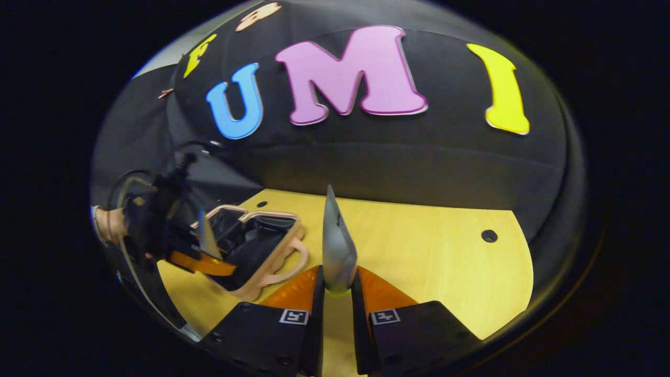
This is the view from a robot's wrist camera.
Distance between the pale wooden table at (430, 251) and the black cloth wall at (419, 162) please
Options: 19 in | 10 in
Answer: 10 in
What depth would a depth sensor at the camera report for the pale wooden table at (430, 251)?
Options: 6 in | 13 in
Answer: 13 in
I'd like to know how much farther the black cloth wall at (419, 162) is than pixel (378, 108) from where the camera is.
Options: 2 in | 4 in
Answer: 2 in
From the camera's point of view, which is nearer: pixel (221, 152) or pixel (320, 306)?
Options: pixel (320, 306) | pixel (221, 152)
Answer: pixel (320, 306)
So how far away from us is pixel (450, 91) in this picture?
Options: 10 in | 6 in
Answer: 10 in
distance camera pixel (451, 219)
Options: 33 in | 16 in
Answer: 16 in
